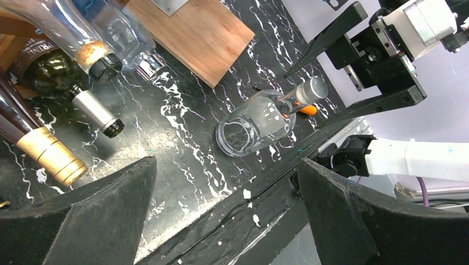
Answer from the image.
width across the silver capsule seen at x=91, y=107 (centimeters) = 2.5
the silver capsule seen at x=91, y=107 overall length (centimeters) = 7.2
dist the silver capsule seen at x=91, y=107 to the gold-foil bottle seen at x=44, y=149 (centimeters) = 9.7
